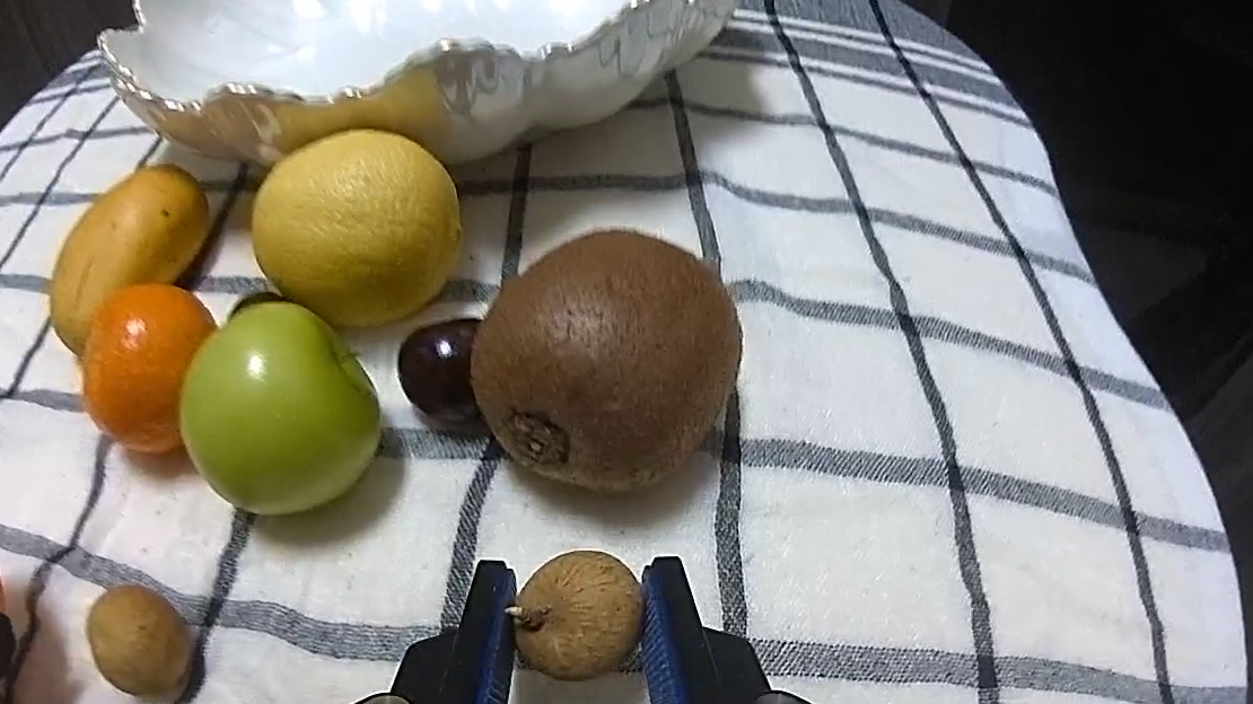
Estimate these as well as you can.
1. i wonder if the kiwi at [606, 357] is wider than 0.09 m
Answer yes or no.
no
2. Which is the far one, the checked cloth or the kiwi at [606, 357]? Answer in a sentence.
That's the checked cloth.
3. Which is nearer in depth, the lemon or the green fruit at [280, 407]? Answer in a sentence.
The green fruit is closer.
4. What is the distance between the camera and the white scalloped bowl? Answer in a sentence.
The camera is 0.314 m from the white scalloped bowl.
